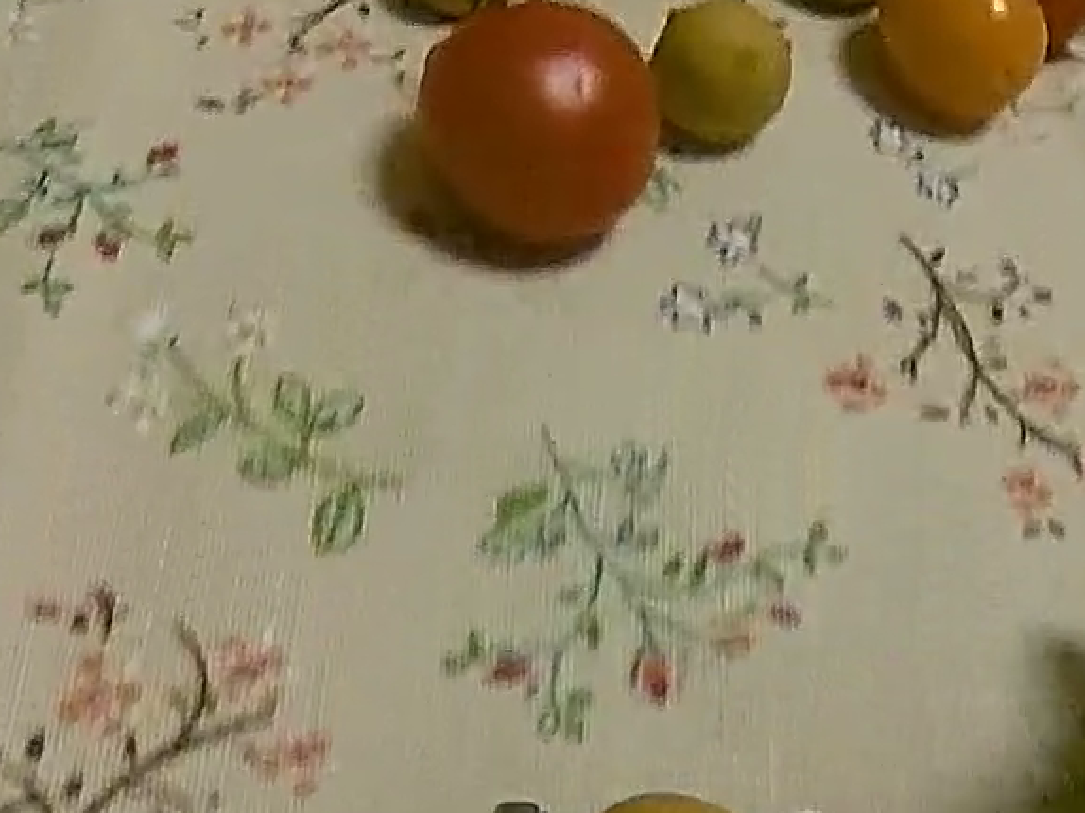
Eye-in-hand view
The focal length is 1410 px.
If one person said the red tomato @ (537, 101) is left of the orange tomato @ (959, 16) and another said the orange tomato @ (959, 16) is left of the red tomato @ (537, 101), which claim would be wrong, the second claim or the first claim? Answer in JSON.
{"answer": "the second claim"}
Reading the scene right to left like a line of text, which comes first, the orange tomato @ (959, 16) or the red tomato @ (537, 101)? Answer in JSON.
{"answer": "the orange tomato"}
